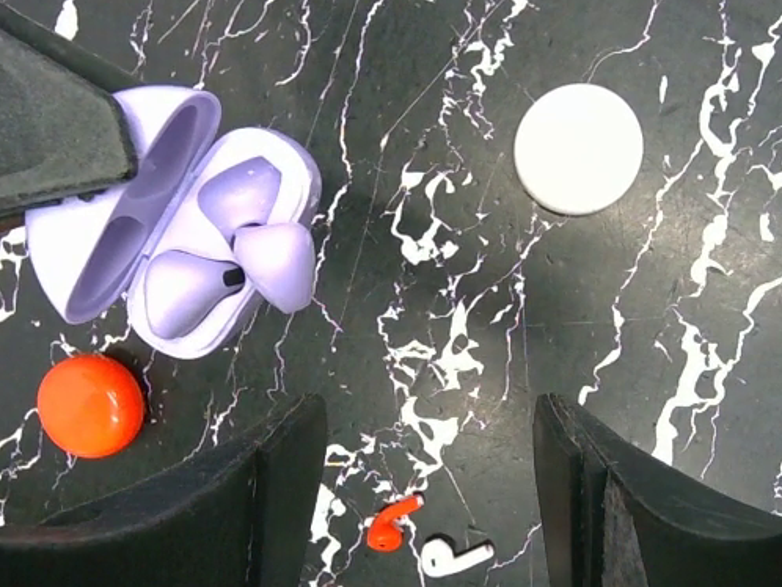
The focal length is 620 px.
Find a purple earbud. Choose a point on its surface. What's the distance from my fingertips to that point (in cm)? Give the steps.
Where the fingertips would meet: at (429, 405), depth ≈ 14.9 cm
Purple earbud: at (184, 283), depth ≈ 11.1 cm
Ahead = object depth − fingertip depth = 11.1 − 14.9 = -3.8 cm
Right of the fingertips ≈ -4.2 cm
Down from the fingertips ≈ -2.6 cm
Total distance = √(ahead² + right² + down²) = √((-3.8)² + (-4.2)² + (-2.6)²) = 6.2 cm
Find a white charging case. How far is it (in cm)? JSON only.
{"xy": [93, 244], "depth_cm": 9.9}
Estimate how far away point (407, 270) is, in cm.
27.1
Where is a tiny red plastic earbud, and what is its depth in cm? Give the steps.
Position in the image: (383, 534)
Edges: (378, 550), (404, 500)
Apparent size = √((404 − 378)² + (550 − 500)²) = 56 px
Real size ≈ 2.6 cm
Depth = focal length × real size / apparent size = 620 × 2.6 / 56 = 28.8 cm
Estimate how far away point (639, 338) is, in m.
0.262
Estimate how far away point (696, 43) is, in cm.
24.0
